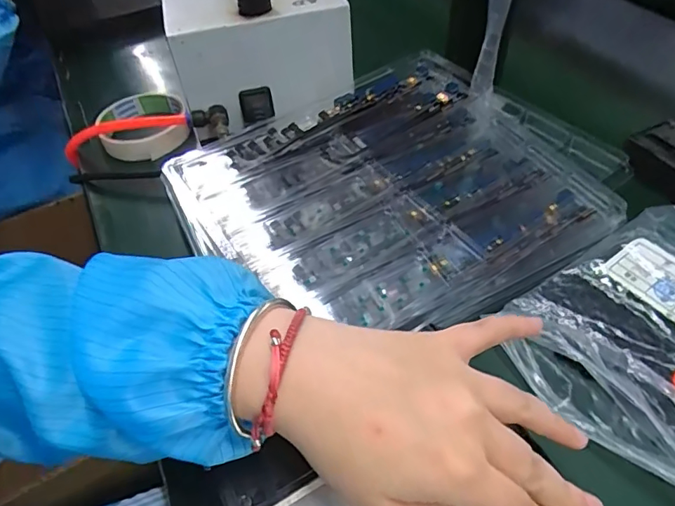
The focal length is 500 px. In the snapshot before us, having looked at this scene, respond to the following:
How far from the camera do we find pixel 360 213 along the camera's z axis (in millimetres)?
341

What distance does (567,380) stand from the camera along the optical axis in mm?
286

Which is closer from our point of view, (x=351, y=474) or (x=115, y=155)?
(x=351, y=474)

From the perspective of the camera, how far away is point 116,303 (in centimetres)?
20.7

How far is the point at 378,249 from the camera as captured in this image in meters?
0.329

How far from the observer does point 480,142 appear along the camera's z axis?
0.387m

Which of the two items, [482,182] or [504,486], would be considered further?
[482,182]

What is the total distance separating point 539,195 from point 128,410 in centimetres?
29.0

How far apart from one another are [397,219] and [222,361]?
0.589ft

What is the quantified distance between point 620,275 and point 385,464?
21.3 cm

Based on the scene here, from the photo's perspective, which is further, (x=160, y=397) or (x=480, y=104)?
(x=480, y=104)

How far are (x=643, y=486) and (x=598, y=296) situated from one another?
0.358 ft

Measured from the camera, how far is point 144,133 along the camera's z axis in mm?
446

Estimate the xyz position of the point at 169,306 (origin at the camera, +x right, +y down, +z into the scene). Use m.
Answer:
(-0.071, 0.023, 0.208)

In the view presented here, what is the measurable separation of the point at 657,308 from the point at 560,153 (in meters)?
0.127

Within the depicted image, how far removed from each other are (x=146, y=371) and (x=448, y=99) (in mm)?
323

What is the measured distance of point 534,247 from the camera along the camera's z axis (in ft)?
1.043

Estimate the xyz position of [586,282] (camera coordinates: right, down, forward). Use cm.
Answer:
(15.9, 1.9, 31.8)

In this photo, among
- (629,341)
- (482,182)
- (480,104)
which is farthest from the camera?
(480,104)

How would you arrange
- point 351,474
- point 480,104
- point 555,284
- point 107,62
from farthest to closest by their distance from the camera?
point 107,62, point 480,104, point 555,284, point 351,474

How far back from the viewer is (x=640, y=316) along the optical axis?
0.298 metres

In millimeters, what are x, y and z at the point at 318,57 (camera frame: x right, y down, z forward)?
(-16, -170, 430)

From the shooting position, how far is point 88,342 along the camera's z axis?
0.656 feet
